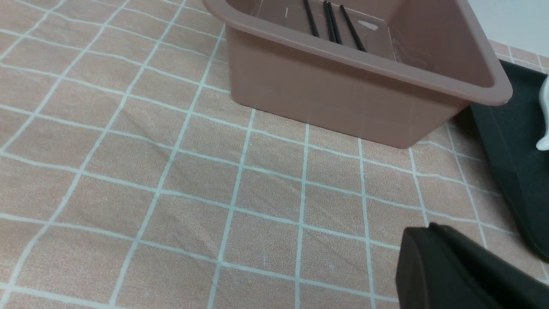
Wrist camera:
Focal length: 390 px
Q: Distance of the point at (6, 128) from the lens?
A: approximately 24.4cm
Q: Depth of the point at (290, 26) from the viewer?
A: approximately 43.9cm
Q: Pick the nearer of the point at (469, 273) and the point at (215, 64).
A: the point at (469, 273)
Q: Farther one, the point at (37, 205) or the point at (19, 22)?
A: the point at (19, 22)
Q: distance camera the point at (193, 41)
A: approximately 36.5cm
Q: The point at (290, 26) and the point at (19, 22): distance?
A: approximately 25.9cm
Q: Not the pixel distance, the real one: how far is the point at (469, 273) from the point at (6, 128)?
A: approximately 26.7cm
